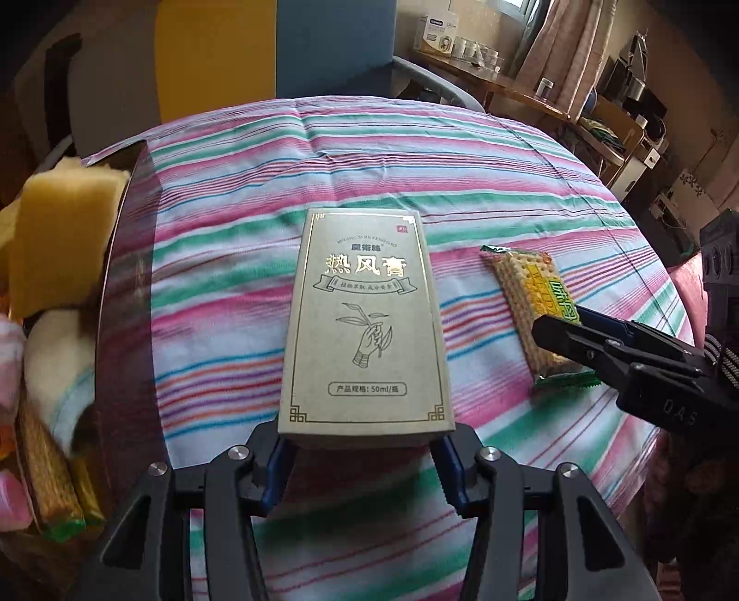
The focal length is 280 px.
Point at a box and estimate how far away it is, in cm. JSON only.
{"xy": [365, 378], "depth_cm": 8.4}
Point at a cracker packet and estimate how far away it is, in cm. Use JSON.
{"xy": [535, 291], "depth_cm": 15.5}
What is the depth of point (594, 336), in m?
0.112
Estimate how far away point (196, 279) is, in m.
0.149
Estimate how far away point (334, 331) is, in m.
0.091
